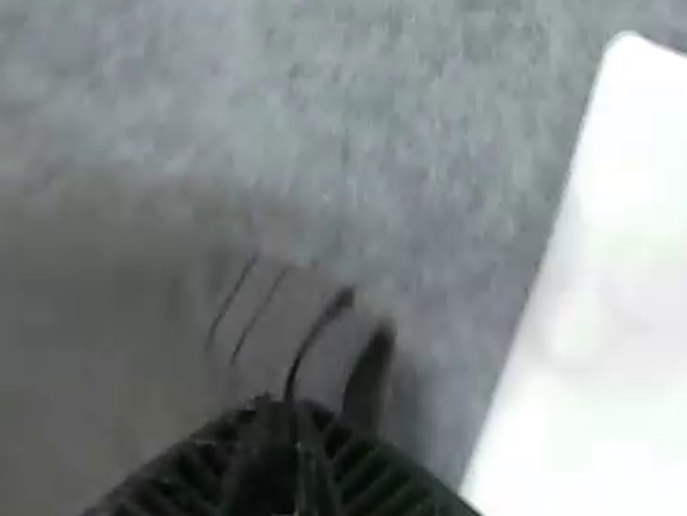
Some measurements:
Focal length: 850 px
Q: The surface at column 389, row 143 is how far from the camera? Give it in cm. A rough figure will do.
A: 18
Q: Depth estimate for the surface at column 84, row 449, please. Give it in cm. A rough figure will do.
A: 17
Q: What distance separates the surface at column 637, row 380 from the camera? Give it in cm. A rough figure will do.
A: 18
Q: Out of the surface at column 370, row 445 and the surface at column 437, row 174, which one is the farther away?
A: surface at column 437, row 174
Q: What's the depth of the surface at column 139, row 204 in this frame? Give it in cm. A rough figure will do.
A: 18
